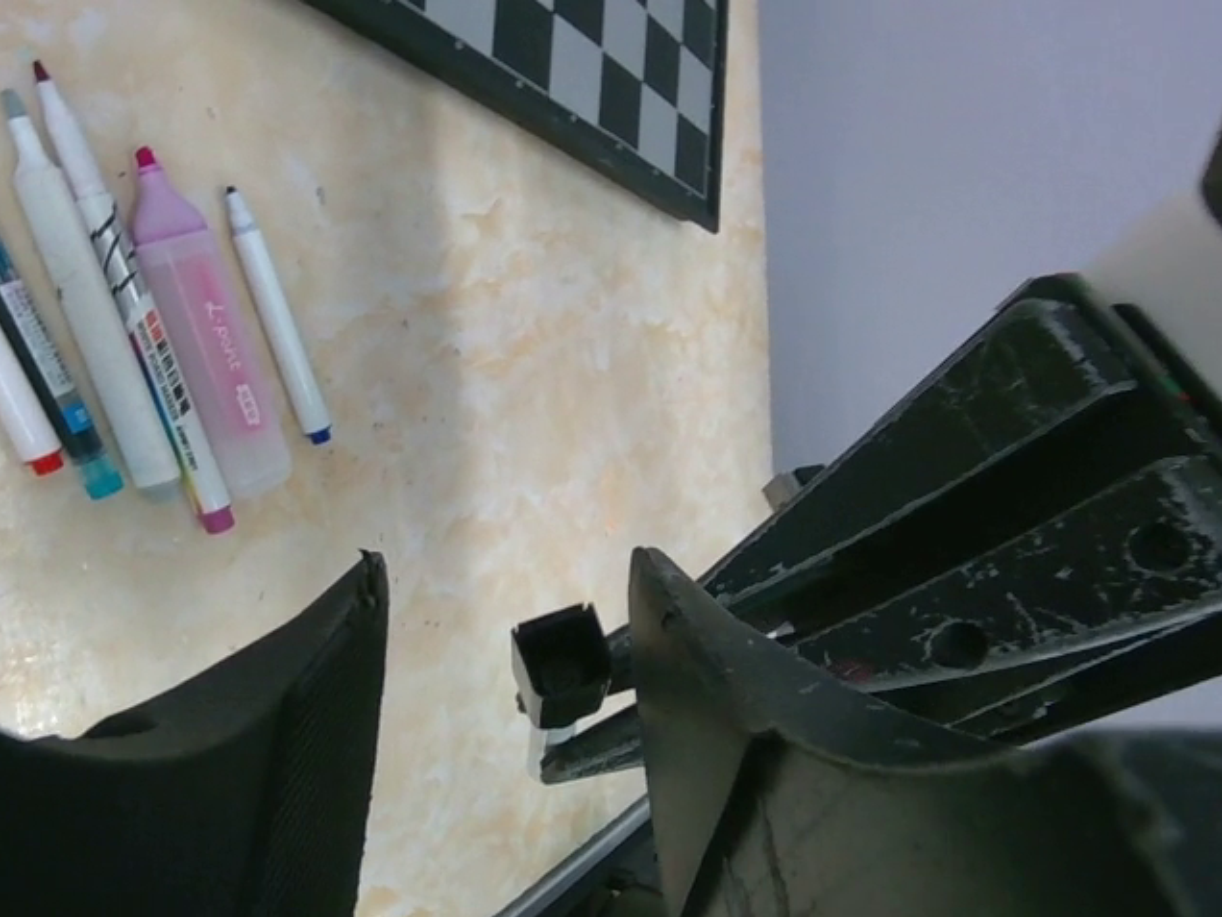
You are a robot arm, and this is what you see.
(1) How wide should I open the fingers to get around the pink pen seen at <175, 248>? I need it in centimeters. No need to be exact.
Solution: 2cm
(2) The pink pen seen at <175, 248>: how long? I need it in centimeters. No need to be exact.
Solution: 10cm
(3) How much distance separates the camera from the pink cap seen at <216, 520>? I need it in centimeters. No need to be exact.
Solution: 25cm
